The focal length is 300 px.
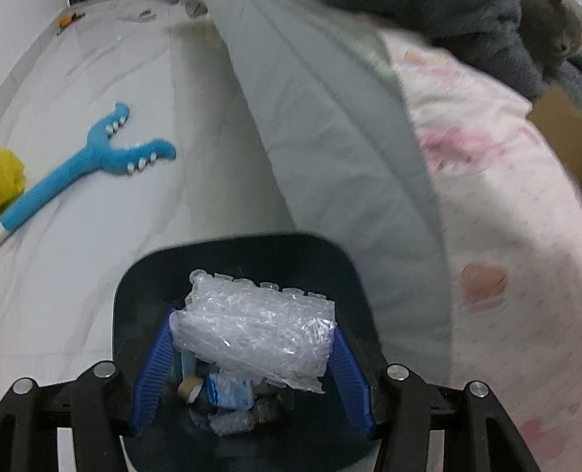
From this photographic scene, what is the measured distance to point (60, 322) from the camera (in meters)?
0.418

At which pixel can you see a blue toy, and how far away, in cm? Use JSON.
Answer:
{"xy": [96, 154], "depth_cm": 56.8}

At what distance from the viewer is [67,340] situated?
16.02 inches

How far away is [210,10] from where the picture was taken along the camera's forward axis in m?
0.702

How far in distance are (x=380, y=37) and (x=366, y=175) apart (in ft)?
0.439

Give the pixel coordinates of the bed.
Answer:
(520, 255)

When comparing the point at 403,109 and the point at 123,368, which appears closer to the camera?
the point at 123,368

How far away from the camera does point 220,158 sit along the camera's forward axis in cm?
67.4

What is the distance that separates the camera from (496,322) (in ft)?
0.460

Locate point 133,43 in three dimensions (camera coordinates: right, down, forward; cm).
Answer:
(-62.9, -82.0, 93.4)

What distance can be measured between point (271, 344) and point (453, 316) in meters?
0.129

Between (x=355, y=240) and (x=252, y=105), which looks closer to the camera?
(x=355, y=240)

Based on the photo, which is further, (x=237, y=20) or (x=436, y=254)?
(x=237, y=20)

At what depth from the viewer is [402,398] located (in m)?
0.066

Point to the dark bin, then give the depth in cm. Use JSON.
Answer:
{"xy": [136, 303], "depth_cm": 24.8}

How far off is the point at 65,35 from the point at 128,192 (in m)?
1.328

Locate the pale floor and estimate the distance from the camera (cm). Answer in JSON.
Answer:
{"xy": [107, 85], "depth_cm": 76.8}

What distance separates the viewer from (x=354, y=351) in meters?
0.090

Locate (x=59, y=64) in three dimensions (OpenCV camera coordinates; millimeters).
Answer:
(-943, -746, 821)

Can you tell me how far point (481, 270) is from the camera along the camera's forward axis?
151 mm

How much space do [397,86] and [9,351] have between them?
28.66 inches
